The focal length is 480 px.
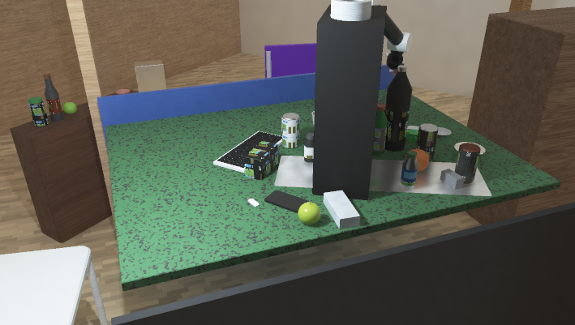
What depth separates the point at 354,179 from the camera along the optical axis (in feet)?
4.813

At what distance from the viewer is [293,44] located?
2847mm

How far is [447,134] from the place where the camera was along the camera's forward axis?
188.7 cm

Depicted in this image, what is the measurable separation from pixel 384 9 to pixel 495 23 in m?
1.178

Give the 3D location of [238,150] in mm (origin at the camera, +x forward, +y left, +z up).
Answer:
(1765, 178, 44)

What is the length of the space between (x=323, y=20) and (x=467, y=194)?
0.712 meters

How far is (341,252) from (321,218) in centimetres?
111.8

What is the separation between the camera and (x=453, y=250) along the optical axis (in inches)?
43.01

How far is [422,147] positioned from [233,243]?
79.1 cm

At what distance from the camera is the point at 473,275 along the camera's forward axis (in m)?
1.161

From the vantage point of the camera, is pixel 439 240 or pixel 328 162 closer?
pixel 439 240

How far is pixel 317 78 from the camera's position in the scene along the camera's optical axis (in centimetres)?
134.3

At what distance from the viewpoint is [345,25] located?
4.142 ft

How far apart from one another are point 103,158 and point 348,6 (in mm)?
1375

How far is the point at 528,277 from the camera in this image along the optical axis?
1.252 meters

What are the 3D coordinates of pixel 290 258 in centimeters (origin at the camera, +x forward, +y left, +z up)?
(242.3, -1.7, -48.9)

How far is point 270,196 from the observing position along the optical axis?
1498 millimetres

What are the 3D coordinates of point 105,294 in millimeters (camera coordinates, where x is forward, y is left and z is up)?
(2203, 834, -607)

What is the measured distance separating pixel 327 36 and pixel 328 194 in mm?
464
